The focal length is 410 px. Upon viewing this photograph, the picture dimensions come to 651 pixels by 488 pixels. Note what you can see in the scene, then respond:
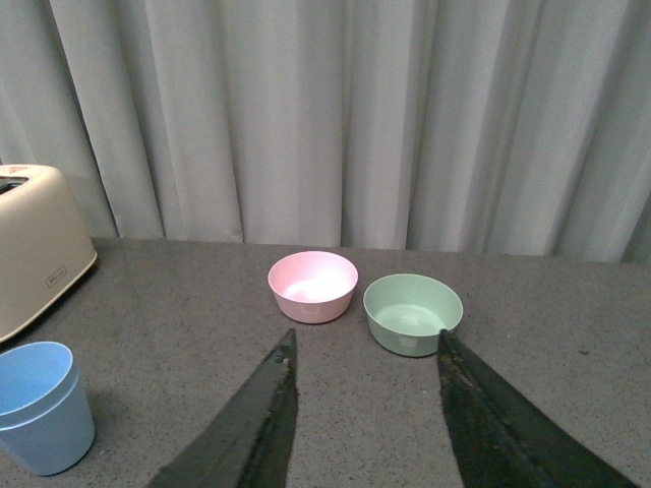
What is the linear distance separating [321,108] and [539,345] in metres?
0.43

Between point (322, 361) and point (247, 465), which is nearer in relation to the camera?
point (247, 465)

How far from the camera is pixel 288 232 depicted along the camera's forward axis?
27.53 inches

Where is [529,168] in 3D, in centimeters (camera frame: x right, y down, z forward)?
(32.0, -12.7, 63.4)

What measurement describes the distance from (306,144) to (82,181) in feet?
1.25

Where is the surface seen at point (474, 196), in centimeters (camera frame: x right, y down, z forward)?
(24.0, -8.4, 65.3)

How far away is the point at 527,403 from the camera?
0.239 feet

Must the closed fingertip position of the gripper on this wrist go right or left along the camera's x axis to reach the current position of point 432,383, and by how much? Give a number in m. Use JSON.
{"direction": "right", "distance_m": 0.108}

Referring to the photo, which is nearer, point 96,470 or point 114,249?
point 96,470

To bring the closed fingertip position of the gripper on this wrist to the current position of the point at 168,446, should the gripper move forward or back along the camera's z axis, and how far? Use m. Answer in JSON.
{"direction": "forward", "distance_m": 0.278}

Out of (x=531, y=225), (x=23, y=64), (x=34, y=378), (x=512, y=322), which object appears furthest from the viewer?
(x=531, y=225)

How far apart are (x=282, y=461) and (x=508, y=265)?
2.081 feet

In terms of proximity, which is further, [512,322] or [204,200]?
[204,200]

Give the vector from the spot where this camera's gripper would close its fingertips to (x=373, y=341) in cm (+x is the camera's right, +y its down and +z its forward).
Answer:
(5.1, 9.1, 39.7)

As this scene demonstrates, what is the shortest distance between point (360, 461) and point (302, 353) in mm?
148

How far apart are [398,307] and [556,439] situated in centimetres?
48.2

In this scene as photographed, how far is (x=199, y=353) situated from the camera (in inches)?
18.99

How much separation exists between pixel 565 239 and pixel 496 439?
2.409 ft

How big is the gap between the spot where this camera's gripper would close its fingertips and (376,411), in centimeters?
34.4

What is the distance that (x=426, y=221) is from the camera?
696 mm

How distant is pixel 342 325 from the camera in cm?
52.2

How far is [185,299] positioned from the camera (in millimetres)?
573

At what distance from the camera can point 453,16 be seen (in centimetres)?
53.8

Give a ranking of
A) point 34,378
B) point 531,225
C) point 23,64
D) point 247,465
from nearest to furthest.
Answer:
1. point 247,465
2. point 34,378
3. point 23,64
4. point 531,225

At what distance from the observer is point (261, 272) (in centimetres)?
62.9

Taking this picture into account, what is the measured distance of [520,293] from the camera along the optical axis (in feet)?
1.91

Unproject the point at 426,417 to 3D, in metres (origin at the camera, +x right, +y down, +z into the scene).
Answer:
(0.100, 0.169, 0.403)
